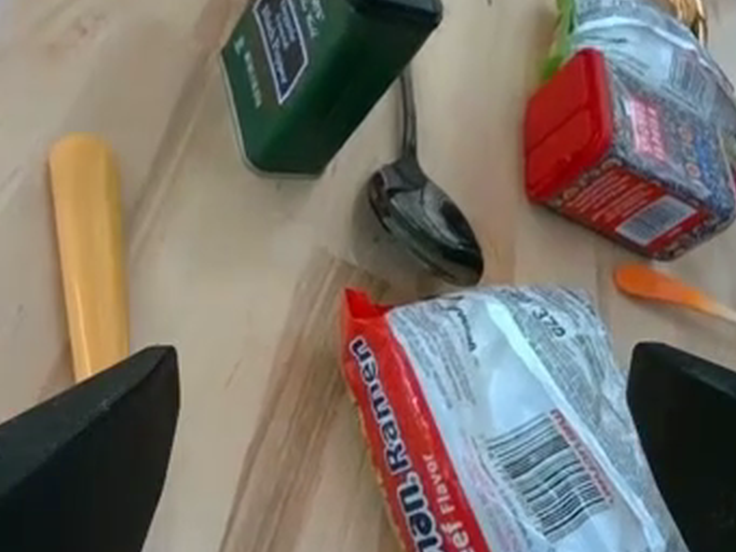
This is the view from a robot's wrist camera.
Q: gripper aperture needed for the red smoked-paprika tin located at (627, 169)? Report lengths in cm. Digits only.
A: 7.0
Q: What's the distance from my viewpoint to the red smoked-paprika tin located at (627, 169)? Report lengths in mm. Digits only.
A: 286
